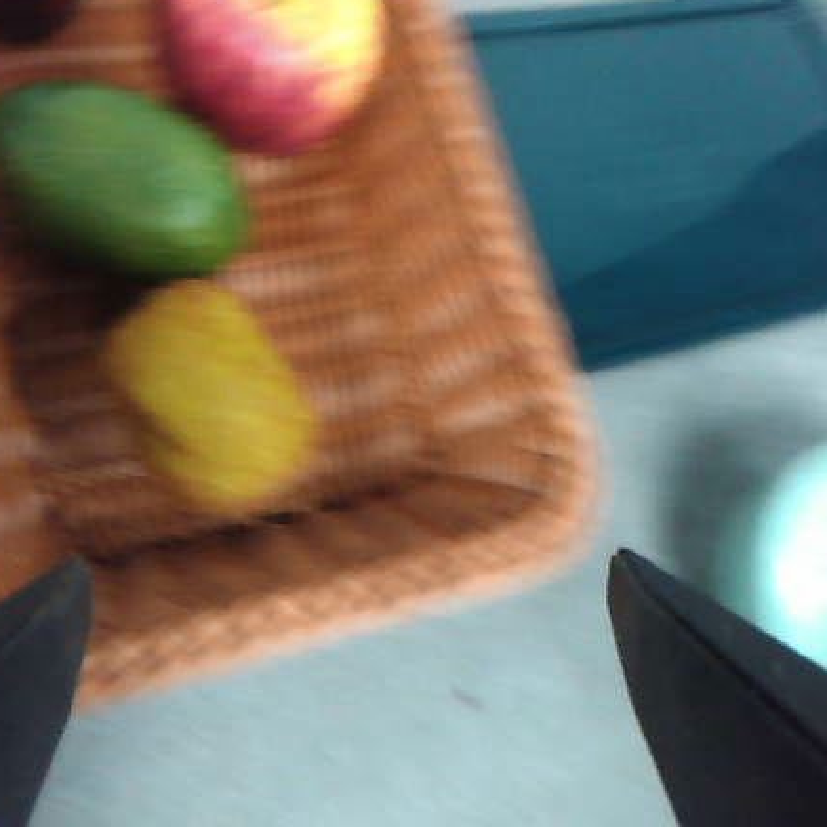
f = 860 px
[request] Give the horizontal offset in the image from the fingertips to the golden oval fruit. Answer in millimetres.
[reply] left 42
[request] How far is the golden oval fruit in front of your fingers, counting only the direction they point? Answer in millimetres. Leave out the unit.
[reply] 123
